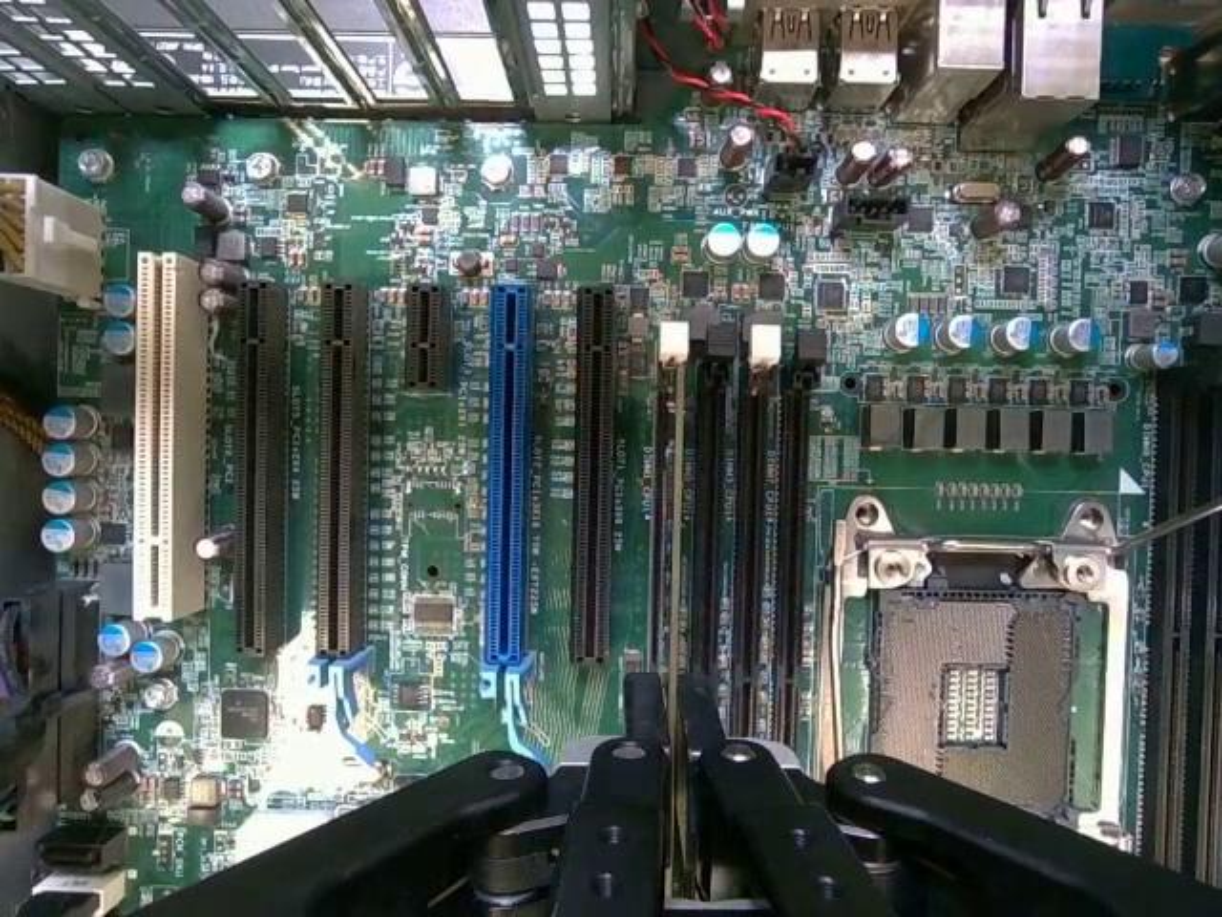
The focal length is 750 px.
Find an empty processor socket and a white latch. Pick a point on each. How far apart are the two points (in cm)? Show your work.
Empty processor socket: pixel (991, 698), depth ≈ 18.6 cm
White latch: pixel (671, 346), depth ≈ 16.9 cm
Difference in the image plane ≈ 11.8 cm
Depth difference = 18.6 − 16.9 = 1.7 cm
Distance = √(difference in the image plane² + depth difference²) = √(11.8² + 1.7²) = 11.9 cm
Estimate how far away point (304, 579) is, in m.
0.189
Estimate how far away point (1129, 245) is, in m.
0.186
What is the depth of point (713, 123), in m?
0.186
